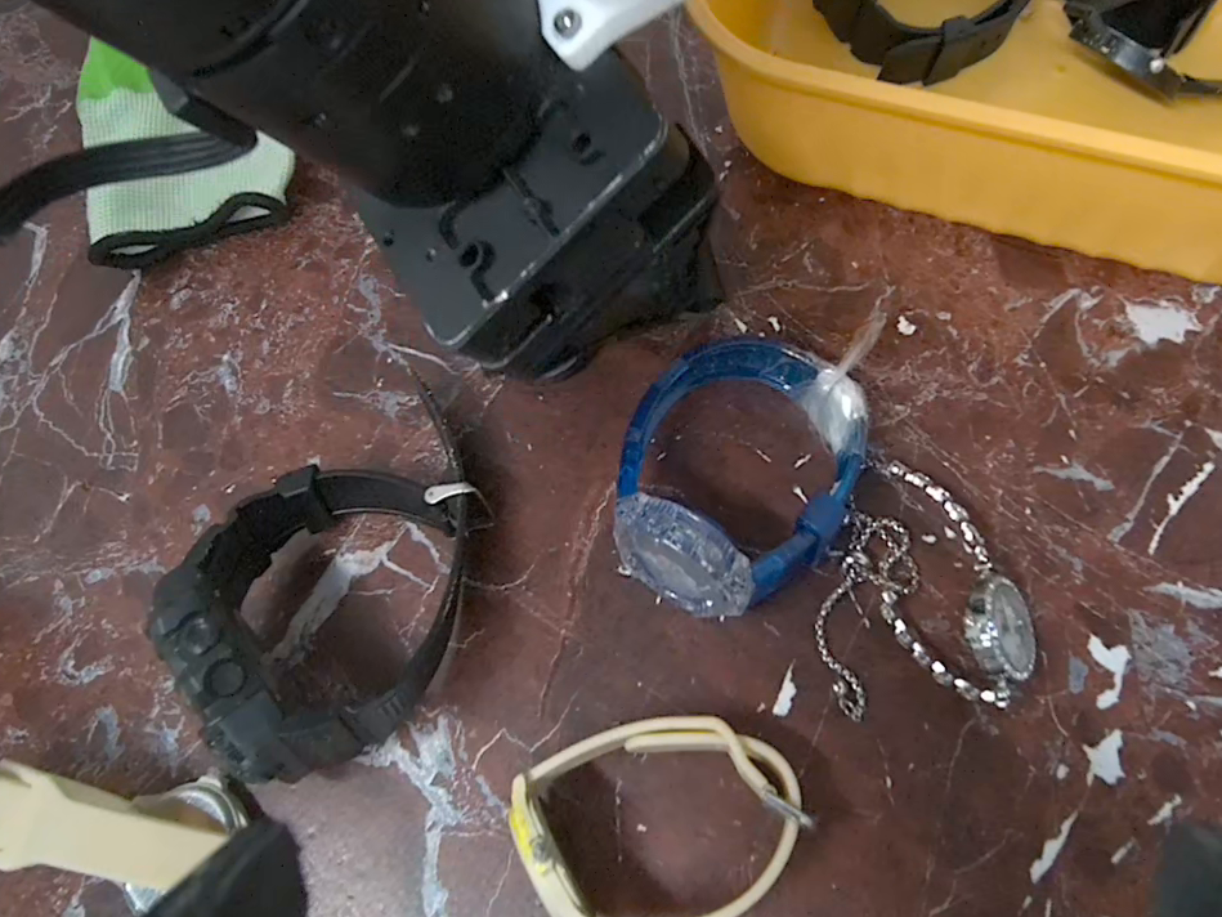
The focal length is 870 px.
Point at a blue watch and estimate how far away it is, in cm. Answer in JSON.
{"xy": [677, 550], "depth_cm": 22.2}
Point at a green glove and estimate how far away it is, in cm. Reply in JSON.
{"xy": [153, 218], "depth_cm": 31.7}
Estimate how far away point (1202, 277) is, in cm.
26.7
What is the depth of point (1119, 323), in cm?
27.5
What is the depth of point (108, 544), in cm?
28.1
